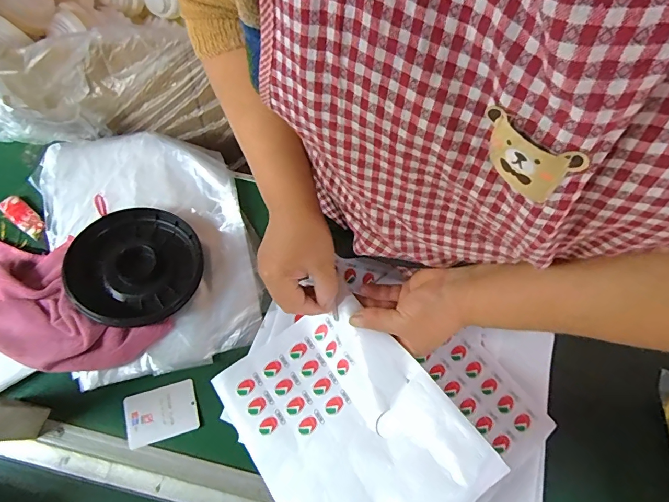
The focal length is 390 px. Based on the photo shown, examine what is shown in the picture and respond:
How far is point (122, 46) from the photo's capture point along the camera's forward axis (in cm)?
48.4

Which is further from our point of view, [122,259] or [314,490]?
[122,259]

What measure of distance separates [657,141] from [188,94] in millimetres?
540

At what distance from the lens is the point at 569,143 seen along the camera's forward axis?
165 millimetres

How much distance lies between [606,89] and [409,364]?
11.18 inches

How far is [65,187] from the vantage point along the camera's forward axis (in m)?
0.47

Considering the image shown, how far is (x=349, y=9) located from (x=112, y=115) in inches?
19.55

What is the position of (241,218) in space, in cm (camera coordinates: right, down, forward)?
(-11.6, -4.0, 48.0)

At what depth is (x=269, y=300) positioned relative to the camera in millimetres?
449

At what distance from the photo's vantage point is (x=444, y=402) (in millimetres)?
355

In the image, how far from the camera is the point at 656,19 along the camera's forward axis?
127 mm

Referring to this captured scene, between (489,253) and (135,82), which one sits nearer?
(489,253)

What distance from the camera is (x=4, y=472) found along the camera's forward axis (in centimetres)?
35.7

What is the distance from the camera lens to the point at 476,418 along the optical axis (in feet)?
1.37

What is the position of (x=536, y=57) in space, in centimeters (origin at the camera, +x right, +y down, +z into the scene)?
(7.8, -7.5, 15.9)

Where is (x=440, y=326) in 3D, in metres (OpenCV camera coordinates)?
(0.092, 0.067, 0.353)

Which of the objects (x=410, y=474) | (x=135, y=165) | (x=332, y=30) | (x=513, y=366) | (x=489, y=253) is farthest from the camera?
(x=135, y=165)

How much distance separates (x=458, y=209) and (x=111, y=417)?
386 millimetres

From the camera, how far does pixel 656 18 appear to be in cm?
12.7

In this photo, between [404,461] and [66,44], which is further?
[66,44]

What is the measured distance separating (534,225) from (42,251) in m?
0.50

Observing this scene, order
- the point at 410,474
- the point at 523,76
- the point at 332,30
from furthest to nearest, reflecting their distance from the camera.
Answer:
the point at 410,474
the point at 332,30
the point at 523,76

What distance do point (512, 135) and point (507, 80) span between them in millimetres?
24
